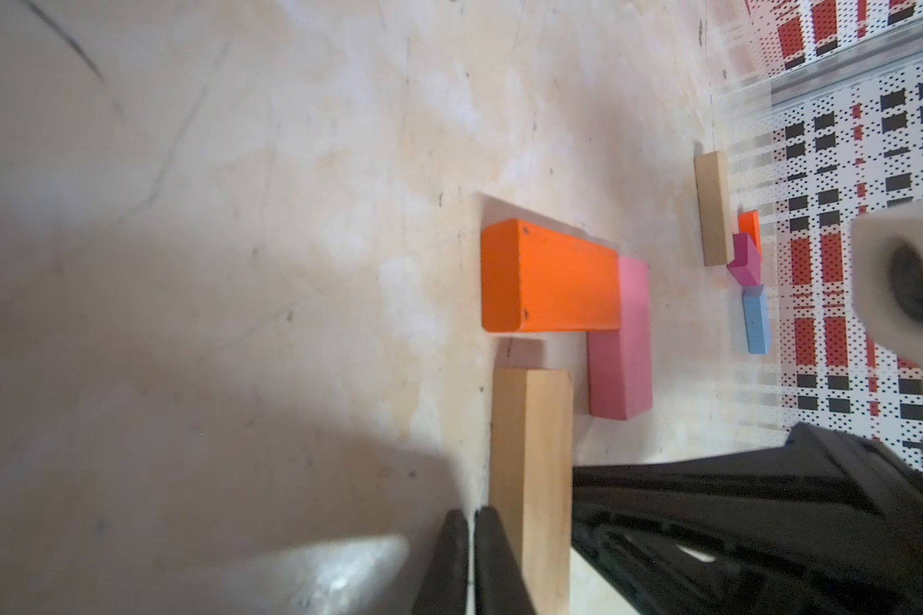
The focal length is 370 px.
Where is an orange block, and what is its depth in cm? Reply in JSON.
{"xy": [547, 274], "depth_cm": 10.7}
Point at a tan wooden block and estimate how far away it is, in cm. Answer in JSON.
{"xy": [533, 399], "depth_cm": 10.3}
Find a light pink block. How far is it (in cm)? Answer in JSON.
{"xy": [620, 349], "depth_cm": 14.1}
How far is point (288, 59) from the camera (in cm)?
7.3
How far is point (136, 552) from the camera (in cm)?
5.6
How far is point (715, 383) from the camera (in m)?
0.284
